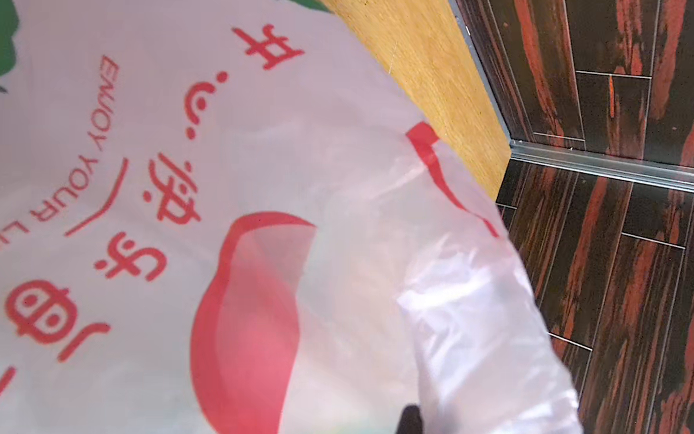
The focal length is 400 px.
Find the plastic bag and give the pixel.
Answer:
[86, 210]

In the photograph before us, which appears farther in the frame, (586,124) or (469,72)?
(586,124)

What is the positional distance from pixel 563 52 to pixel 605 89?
0.099 m

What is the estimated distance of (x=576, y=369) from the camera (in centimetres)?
67.4

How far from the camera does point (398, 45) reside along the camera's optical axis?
1.557ft

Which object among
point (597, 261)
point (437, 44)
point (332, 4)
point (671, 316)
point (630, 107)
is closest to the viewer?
point (332, 4)

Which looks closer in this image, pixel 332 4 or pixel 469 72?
pixel 332 4

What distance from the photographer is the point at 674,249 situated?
2.100 feet

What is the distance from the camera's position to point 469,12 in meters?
0.569

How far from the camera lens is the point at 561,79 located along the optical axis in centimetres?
59.8

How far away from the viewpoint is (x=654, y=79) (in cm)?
49.5

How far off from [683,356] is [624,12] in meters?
0.542

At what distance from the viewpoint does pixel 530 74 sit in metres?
0.624

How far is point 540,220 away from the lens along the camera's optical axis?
79.9 cm

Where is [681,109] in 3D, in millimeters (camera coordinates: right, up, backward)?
(514, 155, -518)

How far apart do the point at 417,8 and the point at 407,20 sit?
0.077 feet

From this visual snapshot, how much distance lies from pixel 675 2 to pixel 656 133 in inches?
11.26

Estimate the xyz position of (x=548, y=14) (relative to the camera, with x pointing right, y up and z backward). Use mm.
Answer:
(278, 261, -495)
